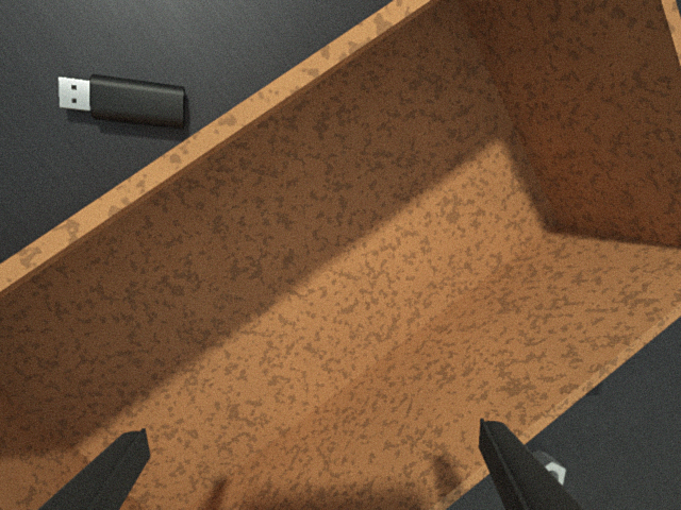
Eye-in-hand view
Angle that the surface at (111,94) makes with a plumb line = 90°
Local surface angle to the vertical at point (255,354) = 90°
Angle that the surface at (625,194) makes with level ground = 90°
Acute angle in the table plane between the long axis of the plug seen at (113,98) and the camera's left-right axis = 6°
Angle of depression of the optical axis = 70°
